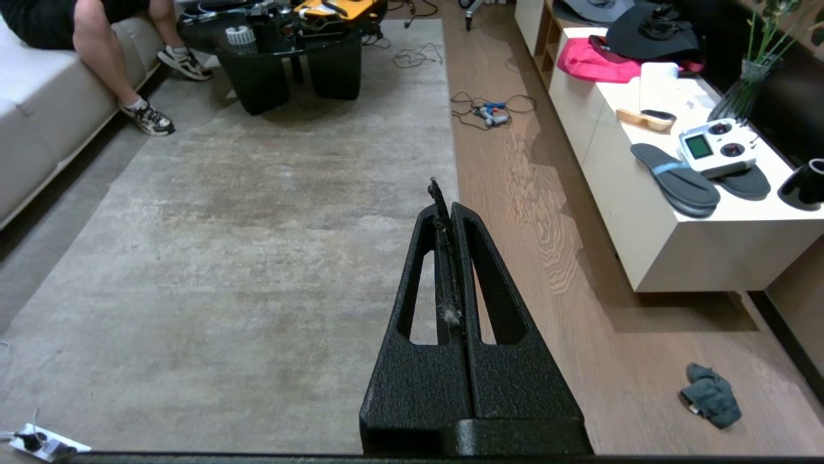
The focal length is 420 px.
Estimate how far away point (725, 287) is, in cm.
120.0
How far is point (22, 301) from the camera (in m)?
1.35
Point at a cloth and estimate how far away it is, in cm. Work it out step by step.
Location: (710, 394)
Endpoints: (698, 414), (723, 377)
Size in the image = sqrt((723 - 698)^2 + (414 - 377)^2) = 45 px
Real size ≈ 11.7 cm
Distance from the camera = focal length * real size / size in the image = 420 * 11.7 / 45 = 109.2 cm
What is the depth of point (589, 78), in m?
1.46
